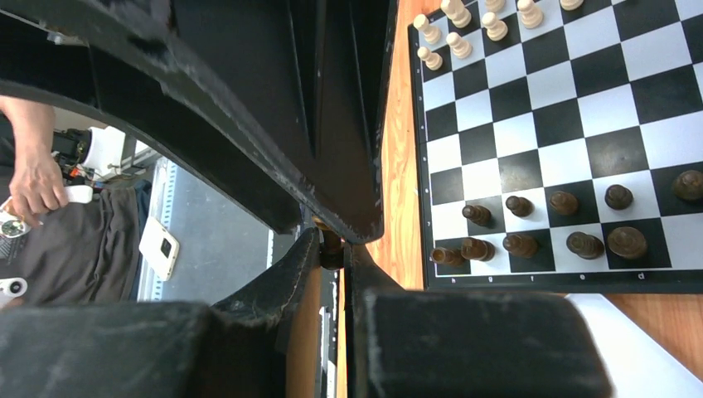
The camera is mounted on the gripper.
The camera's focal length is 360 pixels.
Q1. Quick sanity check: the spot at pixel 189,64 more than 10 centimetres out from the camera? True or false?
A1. False

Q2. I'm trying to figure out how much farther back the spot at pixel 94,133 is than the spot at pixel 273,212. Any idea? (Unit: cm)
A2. 85.9 centimetres

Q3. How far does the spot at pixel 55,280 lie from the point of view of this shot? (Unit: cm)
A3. 85.2 centimetres

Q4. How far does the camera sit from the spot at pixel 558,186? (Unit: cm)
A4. 26.4 centimetres

